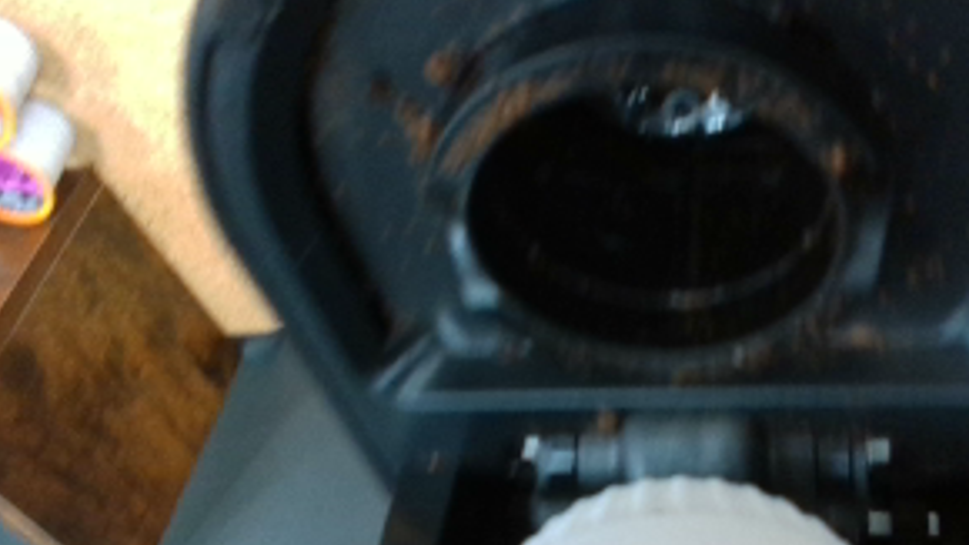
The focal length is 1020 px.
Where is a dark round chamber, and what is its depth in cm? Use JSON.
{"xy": [643, 239], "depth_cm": 15.8}
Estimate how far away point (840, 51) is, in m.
0.117
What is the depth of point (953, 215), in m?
0.131
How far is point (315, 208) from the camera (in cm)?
14.5
